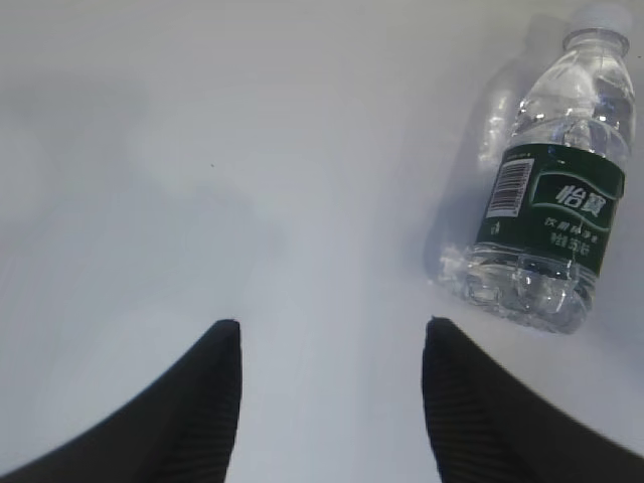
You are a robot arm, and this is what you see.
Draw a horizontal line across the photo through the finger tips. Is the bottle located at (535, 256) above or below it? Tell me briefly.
In the photo, the bottle located at (535, 256) is above the finger tips.

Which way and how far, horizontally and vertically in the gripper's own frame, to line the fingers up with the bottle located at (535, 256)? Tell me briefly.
The gripper should go 3.8in to the right and 0.9in down.

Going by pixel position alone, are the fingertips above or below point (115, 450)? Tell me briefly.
In the frame, the fingertips are above point (115, 450).

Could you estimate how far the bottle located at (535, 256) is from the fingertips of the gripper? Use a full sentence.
Measured at the fingertips, my distance to the bottle located at (535, 256) is 5.9in.

